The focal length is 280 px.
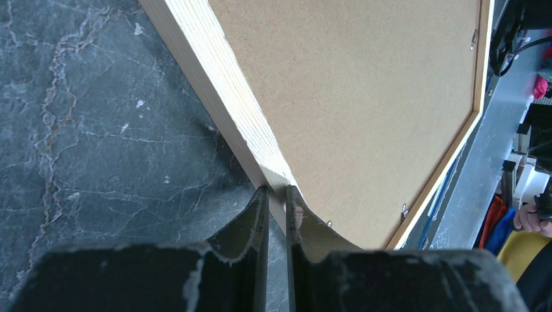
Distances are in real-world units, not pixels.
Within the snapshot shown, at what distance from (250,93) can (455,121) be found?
321 mm

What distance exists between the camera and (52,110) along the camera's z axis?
90 millimetres

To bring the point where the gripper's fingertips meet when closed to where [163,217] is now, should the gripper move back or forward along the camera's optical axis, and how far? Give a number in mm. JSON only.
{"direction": "back", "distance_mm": 23}

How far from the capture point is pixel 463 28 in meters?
0.289

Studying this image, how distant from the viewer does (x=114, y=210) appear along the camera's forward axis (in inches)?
4.37

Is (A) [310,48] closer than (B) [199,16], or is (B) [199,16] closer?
(B) [199,16]

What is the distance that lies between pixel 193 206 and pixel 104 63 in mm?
71

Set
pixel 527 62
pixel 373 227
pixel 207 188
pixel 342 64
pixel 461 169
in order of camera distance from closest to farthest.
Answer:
1. pixel 207 188
2. pixel 342 64
3. pixel 373 227
4. pixel 461 169
5. pixel 527 62

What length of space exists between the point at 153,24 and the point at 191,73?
0.021m

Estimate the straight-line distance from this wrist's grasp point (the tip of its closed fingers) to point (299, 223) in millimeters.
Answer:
58

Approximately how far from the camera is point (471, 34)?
0.310 meters

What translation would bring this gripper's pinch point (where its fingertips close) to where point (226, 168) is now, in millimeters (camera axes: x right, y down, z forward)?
(-25, -13, -7)

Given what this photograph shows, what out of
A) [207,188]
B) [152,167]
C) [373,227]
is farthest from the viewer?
[373,227]

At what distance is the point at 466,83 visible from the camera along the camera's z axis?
1.099ft

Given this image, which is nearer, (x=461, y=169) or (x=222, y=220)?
(x=222, y=220)

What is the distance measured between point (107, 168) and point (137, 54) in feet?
0.144

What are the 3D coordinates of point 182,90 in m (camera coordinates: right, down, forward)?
(-0.041, -0.028, 0.117)

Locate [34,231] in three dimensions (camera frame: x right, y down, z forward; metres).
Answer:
(-0.084, 0.025, 0.095)

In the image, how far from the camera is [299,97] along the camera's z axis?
0.154 meters

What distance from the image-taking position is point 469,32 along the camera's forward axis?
0.305m

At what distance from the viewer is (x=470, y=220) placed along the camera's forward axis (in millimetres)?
635

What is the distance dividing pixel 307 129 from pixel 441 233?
432mm

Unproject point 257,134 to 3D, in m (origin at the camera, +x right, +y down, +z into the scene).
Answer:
(-0.010, -0.010, 0.127)

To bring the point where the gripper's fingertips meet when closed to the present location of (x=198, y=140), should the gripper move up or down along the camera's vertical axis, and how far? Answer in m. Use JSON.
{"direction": "up", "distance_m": 0.026}

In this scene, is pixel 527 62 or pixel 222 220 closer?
pixel 222 220

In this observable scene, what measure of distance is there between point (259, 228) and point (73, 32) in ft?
0.283

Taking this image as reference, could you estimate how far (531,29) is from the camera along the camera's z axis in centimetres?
42.2
